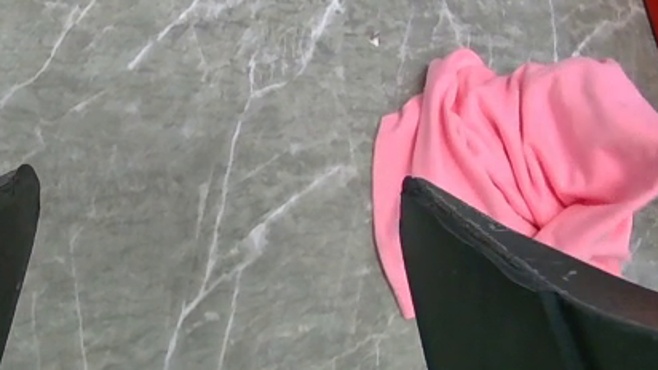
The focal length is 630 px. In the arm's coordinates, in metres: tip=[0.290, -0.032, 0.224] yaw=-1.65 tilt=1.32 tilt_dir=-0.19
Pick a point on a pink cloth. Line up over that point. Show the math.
Pink cloth: pixel (558, 150)
Spot straight below the gripper: (64, 295)
Offset right in the picture ≈ 0.312 m
Offset up in the picture ≈ 0.110 m
Picture right, in the arm's axes = (cos(yaw), sin(yaw)) = (cos(-1.65), sin(-1.65)) = (-0.079, -0.997)
Picture up, in the arm's axes = (-sin(yaw), cos(yaw)) = (0.997, -0.079)
Move = offset right × picture right + offset up × picture up = 0.312 × (-0.079, -0.997) + 0.110 × (0.997, -0.079) = (0.085, -0.320) m
Target = tip + move = (0.290, -0.032) + (0.085, -0.320) = (0.375, -0.352) m
Distance to move = √(0.085² + (-0.320)²) = 0.331 m
Lined up before the move (within 0.02 m)? 0.331 ≥ 0.02, so no
